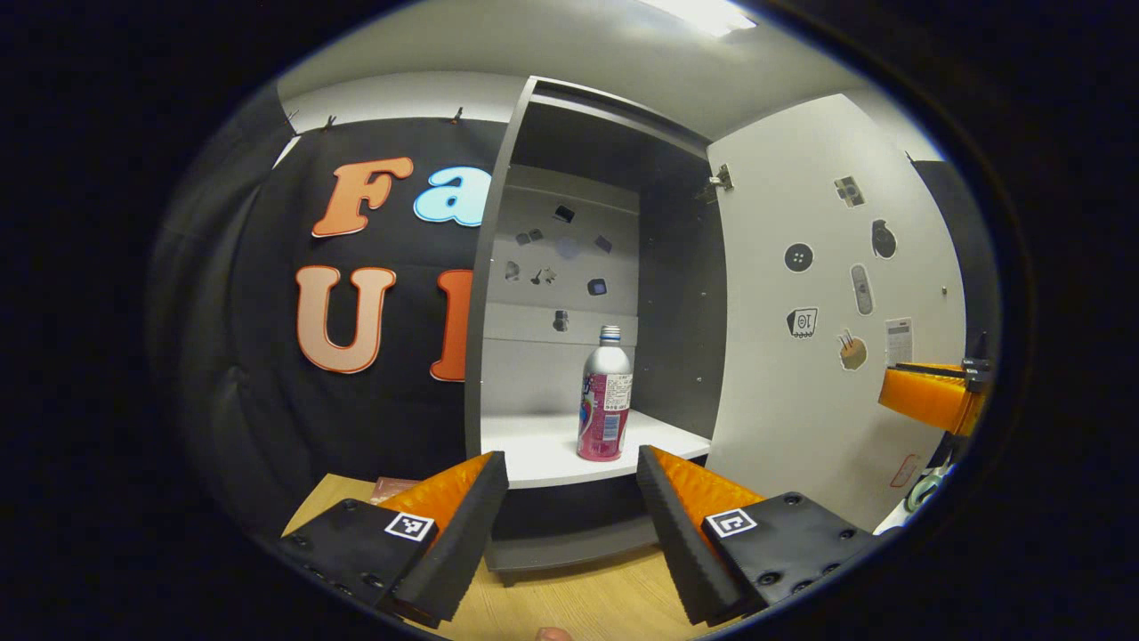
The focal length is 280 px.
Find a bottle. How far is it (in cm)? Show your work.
Location: (607, 377)
Edge pixels: (582, 391), (630, 395)
Size in the image = √((630 - 582)² + (395 - 391)²) = 48 px
Real size ≈ 6.1 cm
Distance = focal length × real size / size in the image = 280 × 6.1 / 48 = 35.6 cm
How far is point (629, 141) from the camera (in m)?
0.410
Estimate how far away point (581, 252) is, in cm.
61.2
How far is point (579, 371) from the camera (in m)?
0.592
